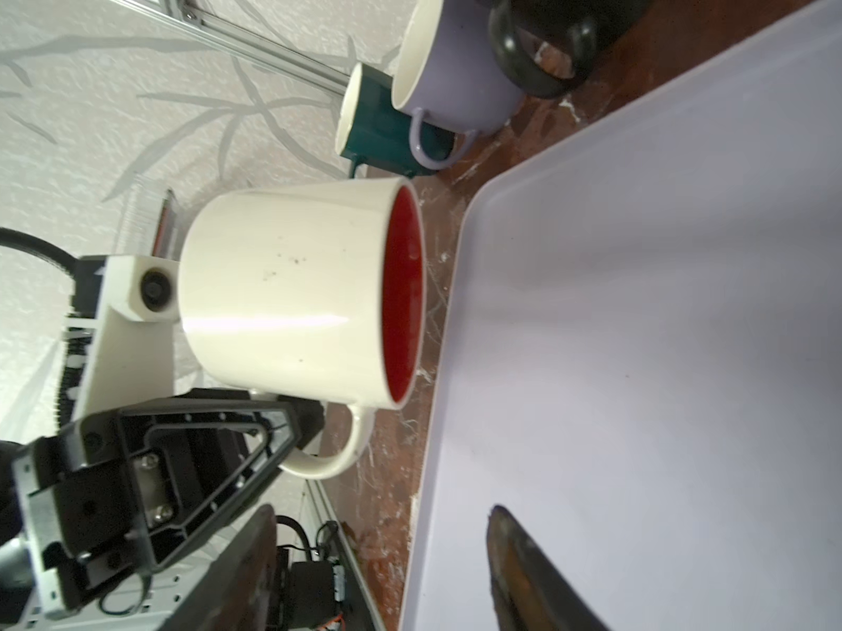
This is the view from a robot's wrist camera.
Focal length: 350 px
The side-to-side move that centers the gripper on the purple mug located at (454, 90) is 5.6 cm to the right.
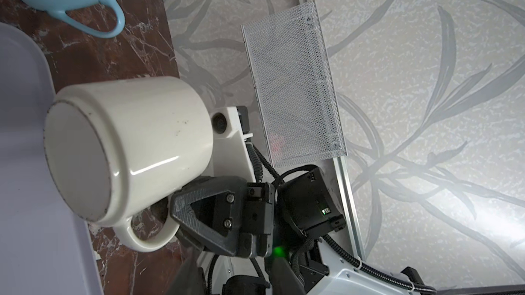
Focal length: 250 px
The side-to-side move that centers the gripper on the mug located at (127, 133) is 5.6 cm to the left.
